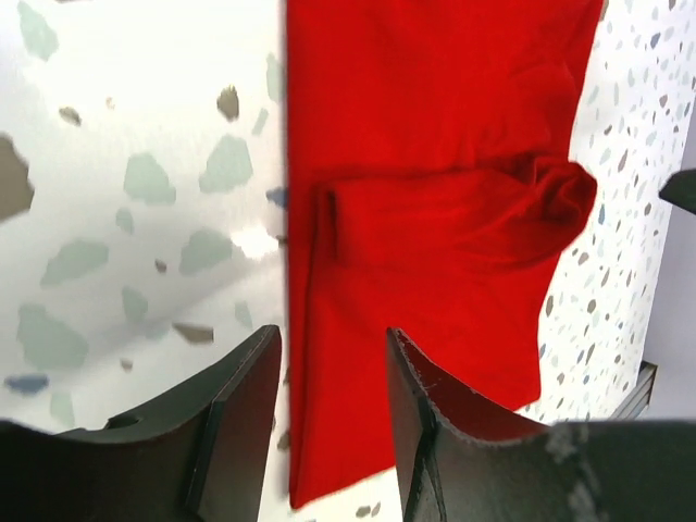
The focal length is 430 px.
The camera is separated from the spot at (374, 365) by 0.23 meters.
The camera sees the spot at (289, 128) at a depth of 0.17 meters.
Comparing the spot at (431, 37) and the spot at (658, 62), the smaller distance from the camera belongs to the spot at (431, 37).
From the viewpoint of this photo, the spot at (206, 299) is 0.17 meters away.
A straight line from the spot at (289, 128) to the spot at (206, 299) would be 0.07 meters long.
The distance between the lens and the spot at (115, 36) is 0.13 meters.
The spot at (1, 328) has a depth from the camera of 0.13 meters.
